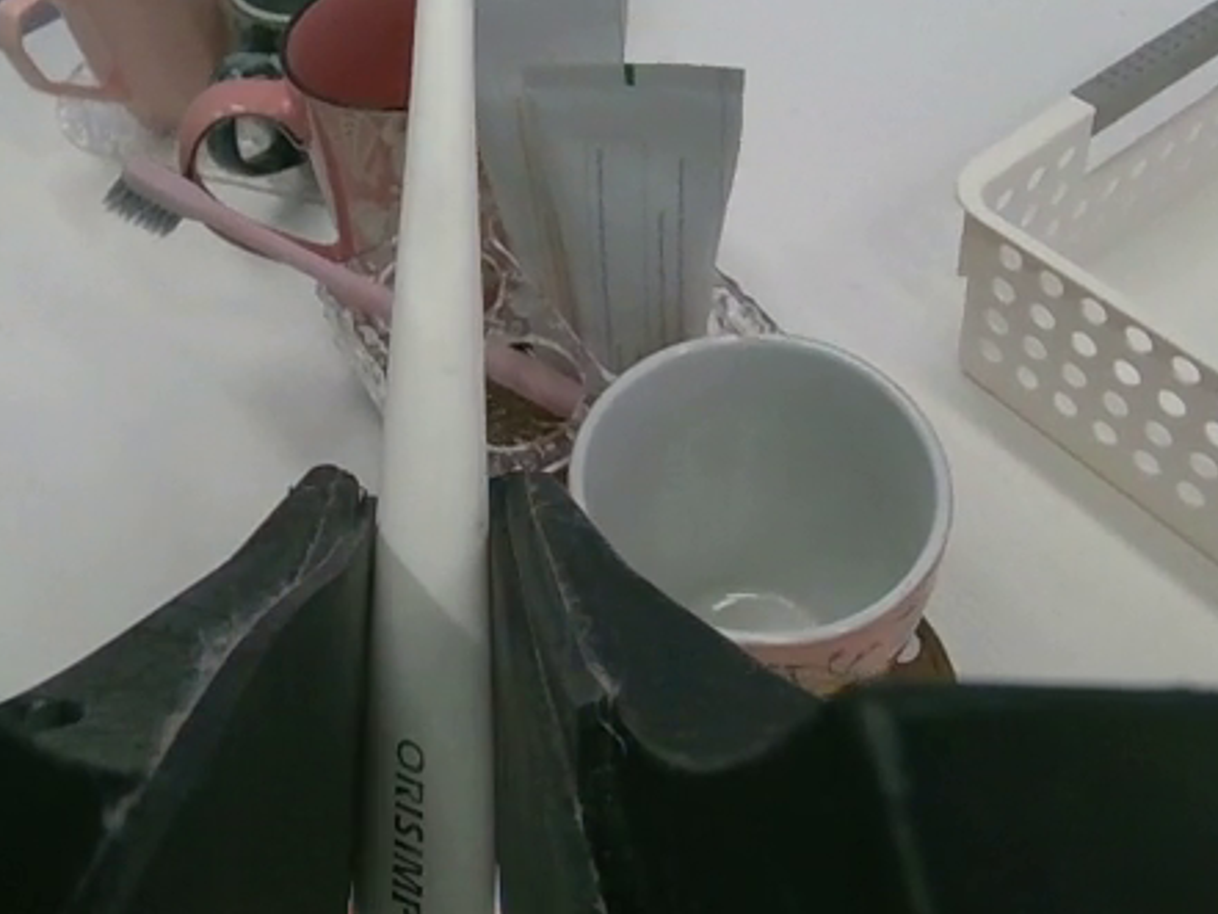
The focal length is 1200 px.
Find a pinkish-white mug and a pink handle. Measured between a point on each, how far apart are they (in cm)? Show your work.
Pinkish-white mug: pixel (763, 487), depth ~ 31.4 cm
Pink handle: pixel (111, 98), depth ~ 55.3 cm
Difference in the image plane ~ 28.5 cm
Depth difference = 55.3 - 31.4 = 23.9 cm
Straight-line distance = sqrt(difference in the image plane**2 + depth difference**2) = sqrt(28.5**2 + 23.9**2) = 37.2 cm
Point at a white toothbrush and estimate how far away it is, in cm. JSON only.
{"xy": [421, 885], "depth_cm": 10.3}
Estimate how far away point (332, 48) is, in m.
0.389
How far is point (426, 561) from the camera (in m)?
0.119
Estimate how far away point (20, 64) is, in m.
0.515
